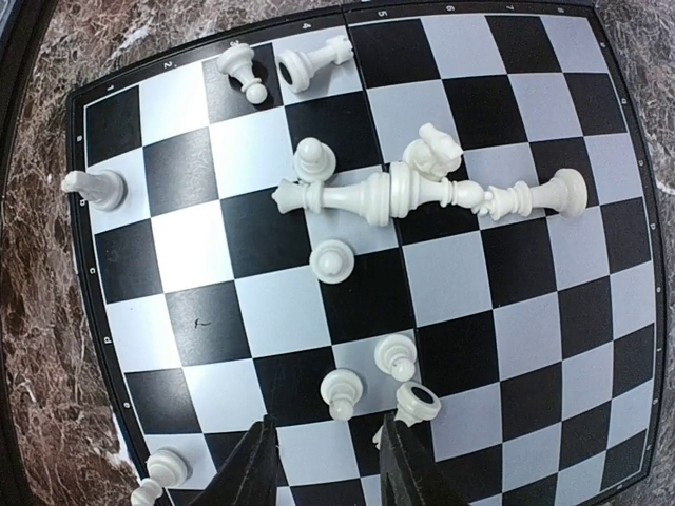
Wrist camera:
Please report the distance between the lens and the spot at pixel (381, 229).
133 mm.

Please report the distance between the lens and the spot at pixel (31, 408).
160 mm.

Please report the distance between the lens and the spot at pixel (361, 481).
135 mm.

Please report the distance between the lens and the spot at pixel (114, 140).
137 mm.

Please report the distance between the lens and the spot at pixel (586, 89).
127 mm.

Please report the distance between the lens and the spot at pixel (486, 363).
132 mm.

